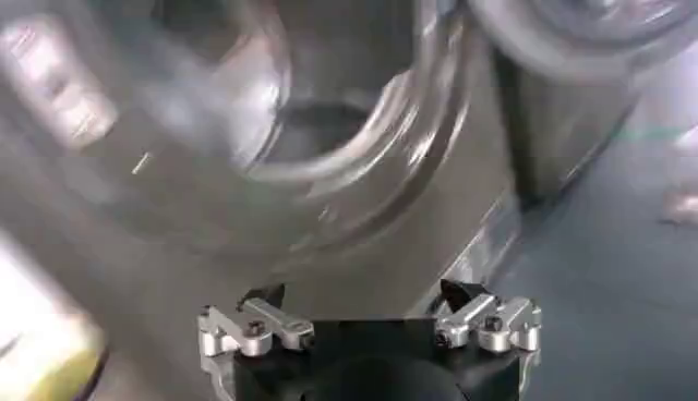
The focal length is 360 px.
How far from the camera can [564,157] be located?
75.7 centimetres

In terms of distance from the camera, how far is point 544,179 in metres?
0.73

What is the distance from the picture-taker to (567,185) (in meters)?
0.78
